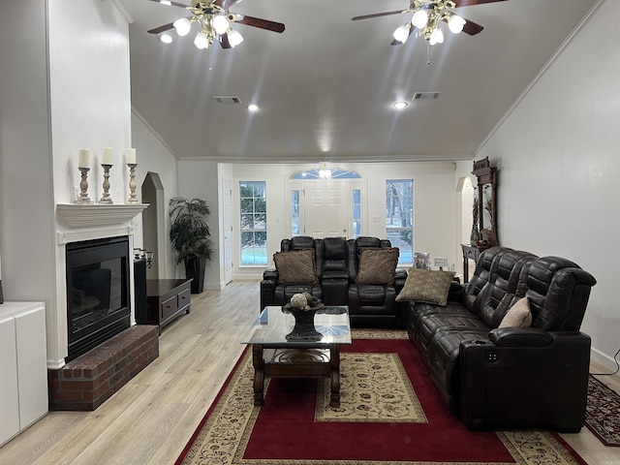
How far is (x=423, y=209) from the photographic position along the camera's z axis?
9.02 metres

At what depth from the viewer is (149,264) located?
20.7ft

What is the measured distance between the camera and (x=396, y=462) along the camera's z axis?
7.59 ft

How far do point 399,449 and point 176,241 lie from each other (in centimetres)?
552

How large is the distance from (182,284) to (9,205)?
279 cm

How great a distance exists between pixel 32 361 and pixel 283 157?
17.4 ft

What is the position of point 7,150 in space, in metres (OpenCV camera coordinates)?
(-2.11, -0.57, 2.97)

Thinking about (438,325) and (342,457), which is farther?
(438,325)

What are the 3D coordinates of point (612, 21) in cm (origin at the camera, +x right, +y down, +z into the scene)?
(251, -175, 355)

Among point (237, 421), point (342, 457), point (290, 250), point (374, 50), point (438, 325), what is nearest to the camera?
point (342, 457)

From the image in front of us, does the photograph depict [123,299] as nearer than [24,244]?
No

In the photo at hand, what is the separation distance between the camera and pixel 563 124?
4391 mm

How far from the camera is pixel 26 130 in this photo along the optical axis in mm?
2957

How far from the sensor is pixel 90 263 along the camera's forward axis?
3.42m

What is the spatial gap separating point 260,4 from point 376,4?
104 centimetres

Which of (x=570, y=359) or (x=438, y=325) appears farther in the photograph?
(x=438, y=325)

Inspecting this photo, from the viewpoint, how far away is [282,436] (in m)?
2.60

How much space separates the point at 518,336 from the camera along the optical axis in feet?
8.53

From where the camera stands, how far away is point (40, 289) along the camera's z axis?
2986mm

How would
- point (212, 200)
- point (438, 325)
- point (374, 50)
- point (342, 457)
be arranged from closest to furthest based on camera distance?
point (342, 457)
point (438, 325)
point (374, 50)
point (212, 200)

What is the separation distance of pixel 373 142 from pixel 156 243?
419 centimetres

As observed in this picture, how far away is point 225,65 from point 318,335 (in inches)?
126

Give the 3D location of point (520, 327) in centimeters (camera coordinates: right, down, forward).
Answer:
(133, 60, 270)
